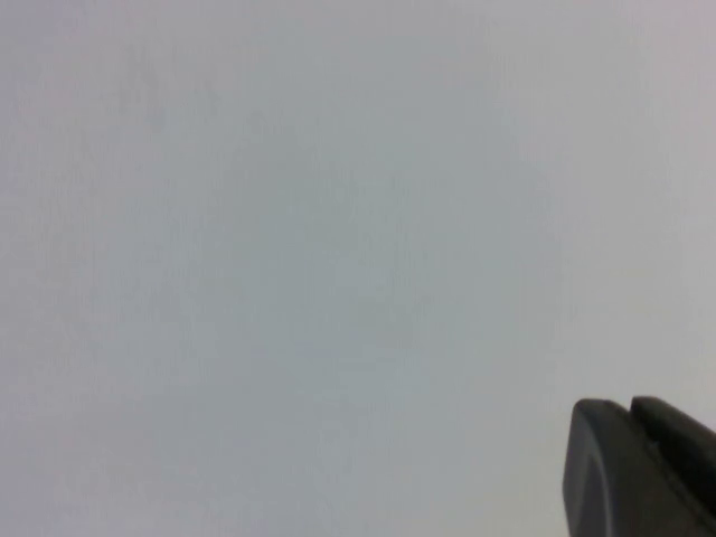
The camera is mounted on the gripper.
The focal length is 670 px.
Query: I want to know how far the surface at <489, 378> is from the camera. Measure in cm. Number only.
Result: 48.5
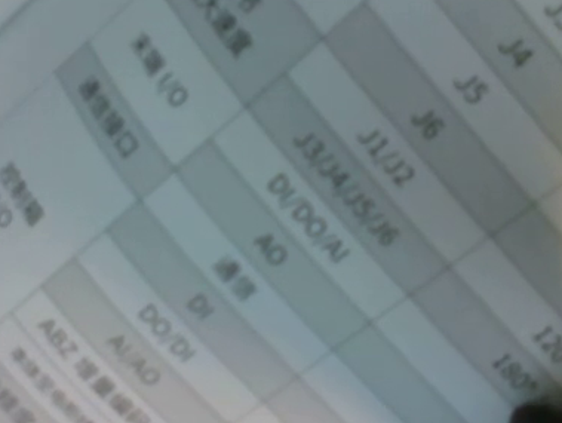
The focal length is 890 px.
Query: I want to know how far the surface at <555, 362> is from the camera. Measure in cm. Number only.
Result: 11.9
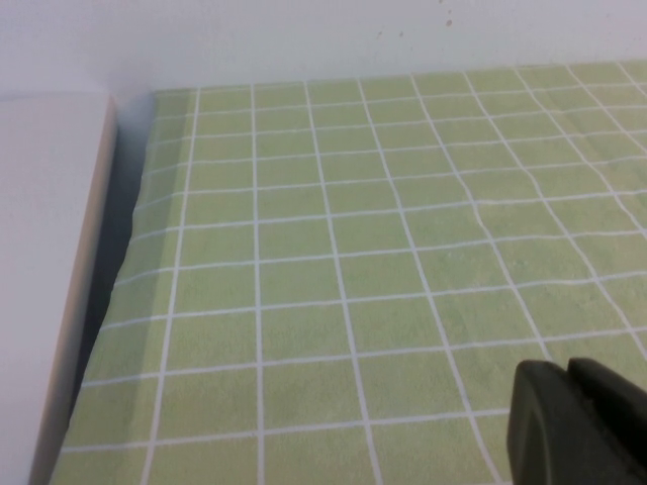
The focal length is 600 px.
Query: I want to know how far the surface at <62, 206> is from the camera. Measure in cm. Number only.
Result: 43.3
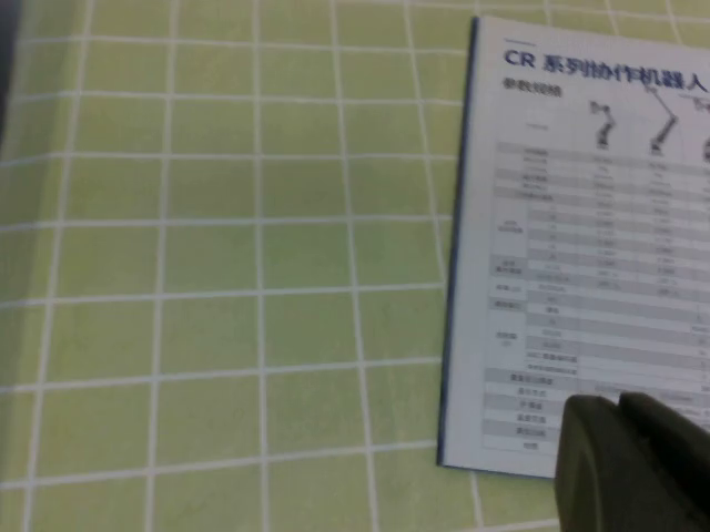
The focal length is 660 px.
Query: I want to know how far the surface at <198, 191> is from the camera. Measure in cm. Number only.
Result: 36.1
